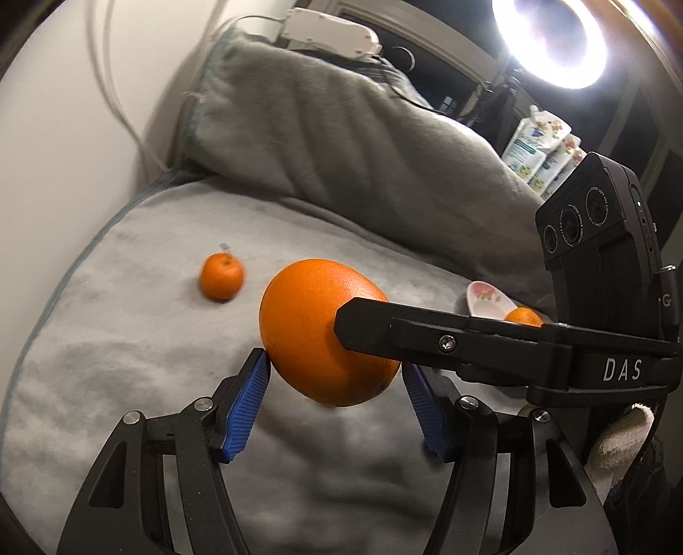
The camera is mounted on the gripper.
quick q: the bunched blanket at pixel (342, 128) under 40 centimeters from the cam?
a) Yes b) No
a
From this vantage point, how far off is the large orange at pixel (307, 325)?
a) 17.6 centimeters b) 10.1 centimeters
b
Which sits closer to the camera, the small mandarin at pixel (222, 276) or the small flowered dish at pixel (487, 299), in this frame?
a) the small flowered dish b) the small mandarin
b
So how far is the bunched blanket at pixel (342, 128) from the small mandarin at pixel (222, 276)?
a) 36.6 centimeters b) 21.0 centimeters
b
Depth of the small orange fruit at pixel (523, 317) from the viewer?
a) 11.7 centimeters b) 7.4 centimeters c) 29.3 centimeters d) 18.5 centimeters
c
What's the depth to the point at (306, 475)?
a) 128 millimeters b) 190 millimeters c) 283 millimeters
a
